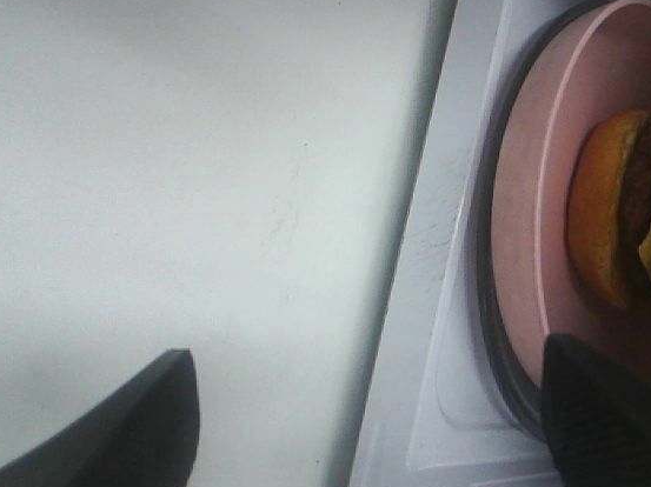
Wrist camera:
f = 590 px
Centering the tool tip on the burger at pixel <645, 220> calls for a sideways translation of 13.2 centimeters to the right.
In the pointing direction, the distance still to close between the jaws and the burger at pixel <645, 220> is 15.0 centimeters.
